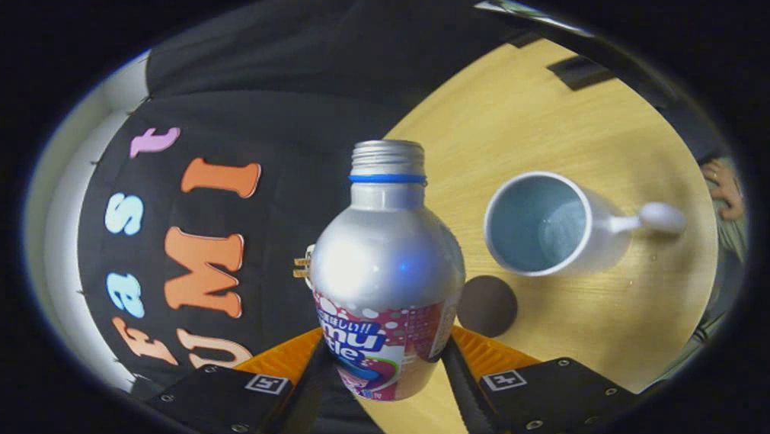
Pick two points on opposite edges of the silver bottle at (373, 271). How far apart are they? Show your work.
Physical size ≈ 6.0 cm
Opposite edges: (312, 287), (460, 251)
Size in the image = √((460 - 312)² + (287 - 251)²) = 152 px
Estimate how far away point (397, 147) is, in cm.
8.4
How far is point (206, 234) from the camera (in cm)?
59.7
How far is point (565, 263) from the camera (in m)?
0.092
